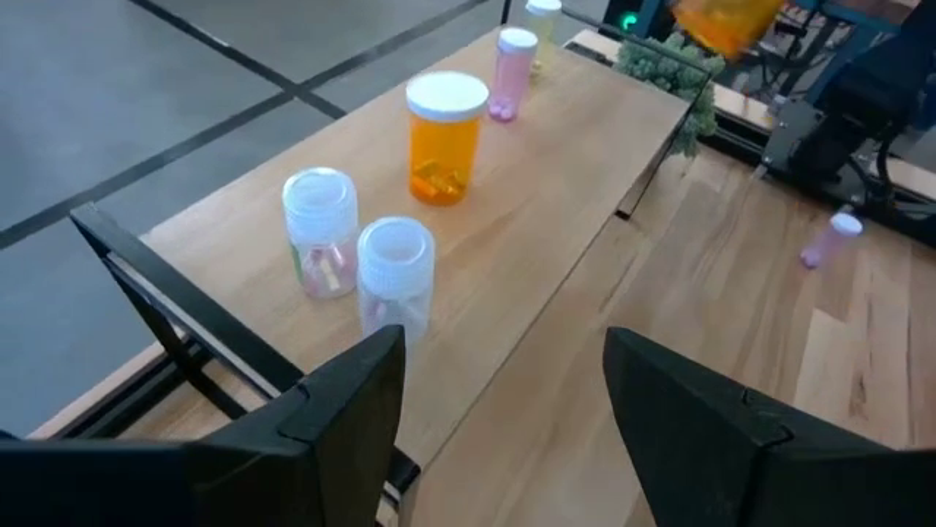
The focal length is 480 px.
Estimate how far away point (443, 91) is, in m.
0.260
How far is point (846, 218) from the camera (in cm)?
48.9
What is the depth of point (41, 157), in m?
1.671
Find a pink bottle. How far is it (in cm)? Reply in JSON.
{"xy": [843, 229], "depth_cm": 48.2}
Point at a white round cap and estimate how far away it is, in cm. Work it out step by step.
Pixel: (446, 94)
Endpoints: (407, 96), (487, 96)
Span in the image = 487 − 407 = 80 px
Real span ≈ 4.4 cm
Distance = focal length × real span ÷ span in the image = 480 × 4.4 ÷ 80 = 26.4 cm
